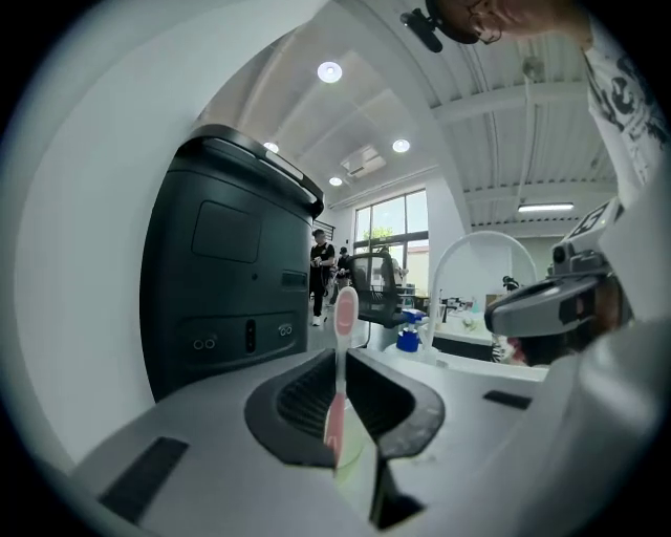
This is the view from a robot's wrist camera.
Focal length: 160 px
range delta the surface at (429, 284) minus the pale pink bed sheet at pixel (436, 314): no pale pink bed sheet in this image
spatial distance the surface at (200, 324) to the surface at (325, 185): 7.47 m
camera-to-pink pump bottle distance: not in frame
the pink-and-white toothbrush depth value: 0.11 m
